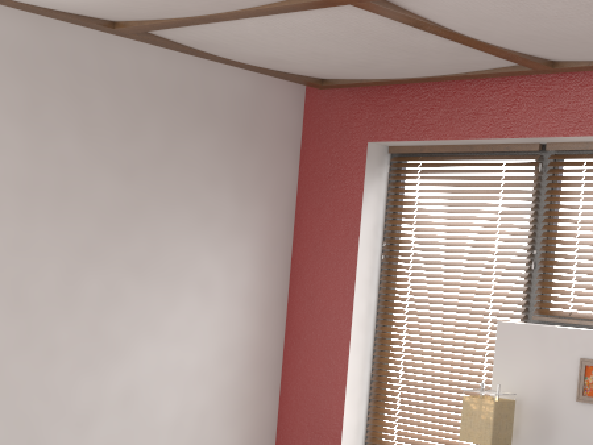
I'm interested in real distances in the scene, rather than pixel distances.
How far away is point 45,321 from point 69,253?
1.16ft

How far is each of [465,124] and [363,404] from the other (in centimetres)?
166

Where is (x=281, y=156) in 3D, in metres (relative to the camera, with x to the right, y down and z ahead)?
(-0.09, -0.37, 6.69)

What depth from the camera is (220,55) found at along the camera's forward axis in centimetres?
575

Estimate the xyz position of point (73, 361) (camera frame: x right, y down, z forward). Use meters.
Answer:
(-1.09, 0.68, 5.66)

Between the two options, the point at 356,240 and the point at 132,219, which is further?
the point at 356,240

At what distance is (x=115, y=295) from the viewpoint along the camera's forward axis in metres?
5.85

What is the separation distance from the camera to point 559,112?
567 cm

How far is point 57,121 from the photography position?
5.58m

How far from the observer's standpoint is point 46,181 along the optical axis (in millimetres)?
5541

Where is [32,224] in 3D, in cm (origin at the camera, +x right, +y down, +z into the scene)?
(-124, 1, 548)

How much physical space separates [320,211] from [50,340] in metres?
1.82

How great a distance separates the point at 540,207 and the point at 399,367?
3.90ft

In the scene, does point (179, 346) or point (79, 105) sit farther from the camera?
point (179, 346)

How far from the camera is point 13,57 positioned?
213 inches

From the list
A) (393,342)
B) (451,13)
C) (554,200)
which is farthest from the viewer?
(393,342)

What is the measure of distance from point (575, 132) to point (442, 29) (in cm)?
116

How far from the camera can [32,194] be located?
5.48 meters

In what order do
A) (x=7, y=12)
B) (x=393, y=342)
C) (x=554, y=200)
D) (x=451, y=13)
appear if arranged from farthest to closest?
1. (x=393, y=342)
2. (x=554, y=200)
3. (x=7, y=12)
4. (x=451, y=13)

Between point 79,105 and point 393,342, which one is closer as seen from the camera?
point 79,105

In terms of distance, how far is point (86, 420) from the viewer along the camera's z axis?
573 cm

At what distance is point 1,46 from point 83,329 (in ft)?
4.57

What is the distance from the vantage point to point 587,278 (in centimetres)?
568
